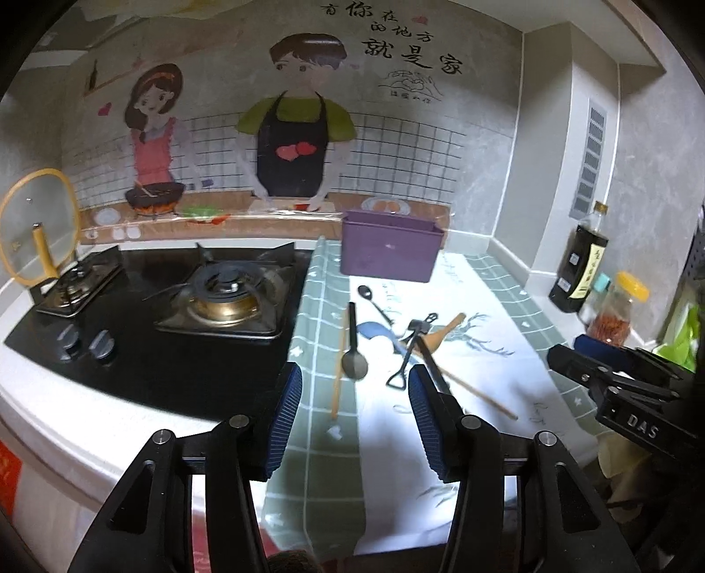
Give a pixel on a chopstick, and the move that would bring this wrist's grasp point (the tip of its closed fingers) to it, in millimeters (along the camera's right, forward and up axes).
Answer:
(338, 375), offset (-17, 174, -54)

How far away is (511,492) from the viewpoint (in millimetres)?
179

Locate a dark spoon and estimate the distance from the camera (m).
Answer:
(353,357), 0.335 m

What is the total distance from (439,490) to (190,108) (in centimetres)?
81.1

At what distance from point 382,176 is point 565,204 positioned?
1.410 ft

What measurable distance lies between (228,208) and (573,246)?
2.673 feet

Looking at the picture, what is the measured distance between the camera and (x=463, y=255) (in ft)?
2.179

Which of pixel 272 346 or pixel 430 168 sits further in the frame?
pixel 430 168

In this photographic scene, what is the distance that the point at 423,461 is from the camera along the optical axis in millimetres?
221

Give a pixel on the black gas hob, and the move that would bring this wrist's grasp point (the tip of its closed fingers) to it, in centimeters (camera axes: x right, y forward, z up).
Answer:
(154,334), offset (-28.5, 18.1, -1.7)

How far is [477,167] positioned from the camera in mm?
572

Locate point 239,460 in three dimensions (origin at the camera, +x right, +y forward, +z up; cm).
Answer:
(-3.1, 6.0, -4.4)

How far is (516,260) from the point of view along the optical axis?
560 millimetres

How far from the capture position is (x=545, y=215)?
0.460m

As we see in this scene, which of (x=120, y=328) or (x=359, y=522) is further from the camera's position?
(x=120, y=328)

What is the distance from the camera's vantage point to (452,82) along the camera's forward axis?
1.476 ft

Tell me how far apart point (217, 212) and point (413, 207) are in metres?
0.486

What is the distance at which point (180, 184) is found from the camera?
1.770 feet

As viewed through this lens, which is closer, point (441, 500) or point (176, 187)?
point (441, 500)

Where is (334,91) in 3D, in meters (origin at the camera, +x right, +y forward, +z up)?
(-0.040, 0.463, 0.449)
